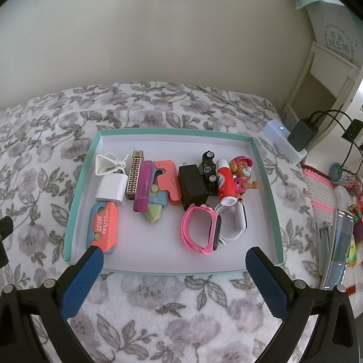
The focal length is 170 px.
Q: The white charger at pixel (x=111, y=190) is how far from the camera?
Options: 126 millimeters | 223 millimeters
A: 223 millimeters
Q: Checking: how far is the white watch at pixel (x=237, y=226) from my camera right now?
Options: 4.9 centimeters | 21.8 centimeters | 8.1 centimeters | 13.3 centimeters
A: 21.8 centimeters
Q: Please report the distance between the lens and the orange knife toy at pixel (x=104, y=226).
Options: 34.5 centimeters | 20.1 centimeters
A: 20.1 centimeters
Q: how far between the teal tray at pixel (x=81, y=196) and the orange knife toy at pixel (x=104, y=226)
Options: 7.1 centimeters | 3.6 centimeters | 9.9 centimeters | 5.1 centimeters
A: 7.1 centimeters
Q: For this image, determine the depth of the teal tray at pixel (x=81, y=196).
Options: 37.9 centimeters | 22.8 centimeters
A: 22.8 centimeters
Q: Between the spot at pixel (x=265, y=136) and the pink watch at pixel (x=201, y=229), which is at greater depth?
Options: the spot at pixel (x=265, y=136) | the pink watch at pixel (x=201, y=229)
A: the spot at pixel (x=265, y=136)
